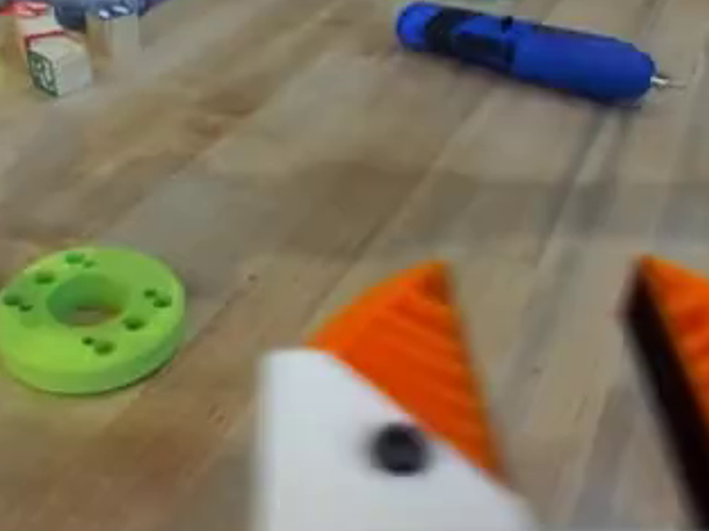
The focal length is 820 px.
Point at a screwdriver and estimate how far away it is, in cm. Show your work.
Position in the image: (590, 64)
Endpoints: (401, 17), (672, 85)
Size in pixels = √((672 − 401)² + (85 − 17)²) = 279 px
Actual size ≈ 22.6 cm
Distance from the camera = focal length × actual size / size in pixels = 820 × 22.6 / 279 = 66.4 cm
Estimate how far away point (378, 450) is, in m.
0.111
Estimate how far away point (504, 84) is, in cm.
64.8
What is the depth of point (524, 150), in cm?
56.9
